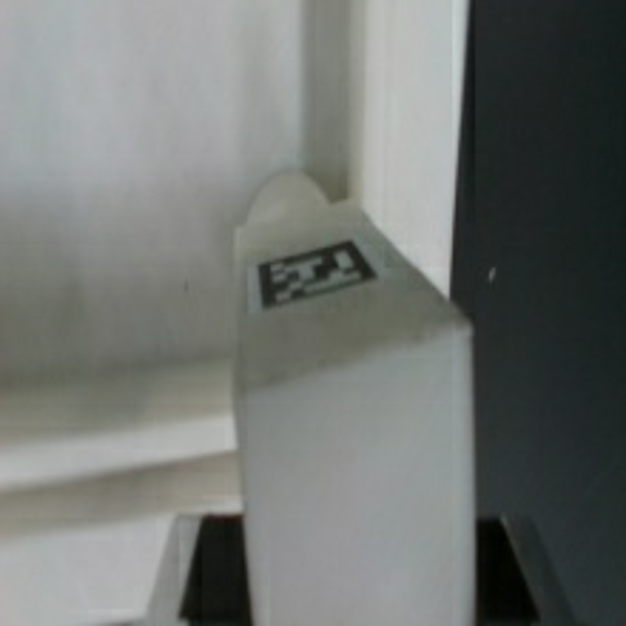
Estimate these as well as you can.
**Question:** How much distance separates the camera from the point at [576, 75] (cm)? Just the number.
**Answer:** 15.4

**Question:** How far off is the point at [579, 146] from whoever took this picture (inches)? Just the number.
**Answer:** 6.3

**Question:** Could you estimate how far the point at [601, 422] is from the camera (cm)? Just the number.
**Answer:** 18.3

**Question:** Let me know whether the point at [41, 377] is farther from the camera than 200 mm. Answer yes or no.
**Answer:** no

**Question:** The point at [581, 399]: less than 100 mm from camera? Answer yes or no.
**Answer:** no

